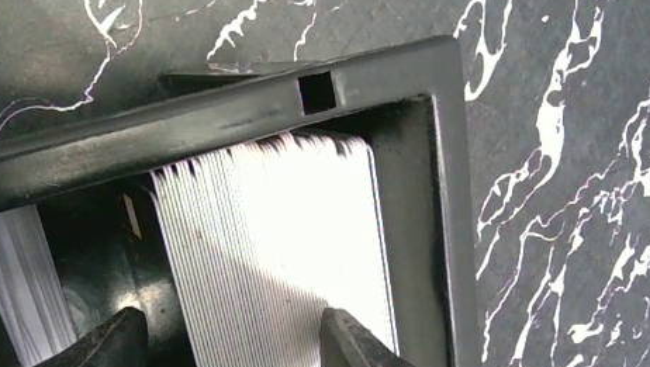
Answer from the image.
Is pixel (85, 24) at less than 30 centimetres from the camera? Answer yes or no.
Yes

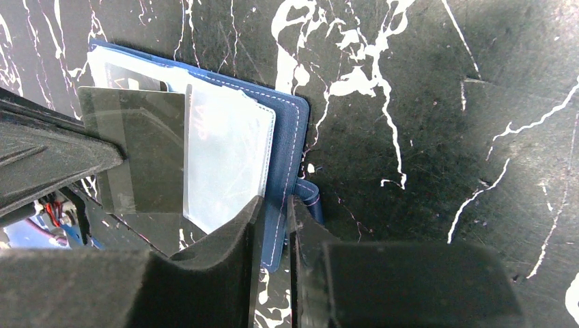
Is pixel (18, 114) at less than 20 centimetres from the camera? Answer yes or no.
Yes

